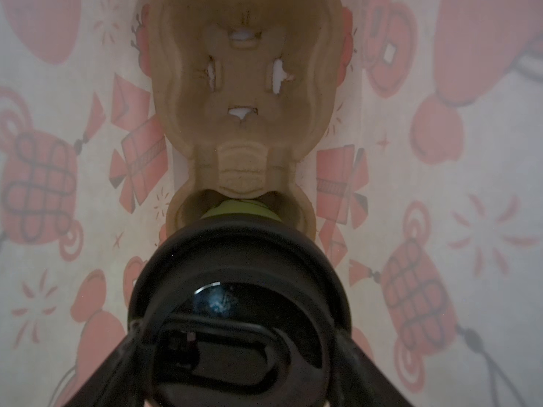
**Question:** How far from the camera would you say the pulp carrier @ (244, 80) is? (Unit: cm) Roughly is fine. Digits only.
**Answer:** 14

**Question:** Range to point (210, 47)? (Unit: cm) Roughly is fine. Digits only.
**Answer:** 13

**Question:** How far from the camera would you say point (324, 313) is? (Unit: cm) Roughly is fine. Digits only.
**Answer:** 8

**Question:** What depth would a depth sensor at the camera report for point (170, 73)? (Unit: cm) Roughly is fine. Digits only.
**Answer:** 12

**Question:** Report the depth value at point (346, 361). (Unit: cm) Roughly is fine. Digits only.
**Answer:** 7

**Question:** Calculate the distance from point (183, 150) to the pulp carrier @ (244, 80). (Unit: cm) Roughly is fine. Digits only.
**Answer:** 5

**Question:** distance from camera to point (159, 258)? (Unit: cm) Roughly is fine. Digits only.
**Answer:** 8

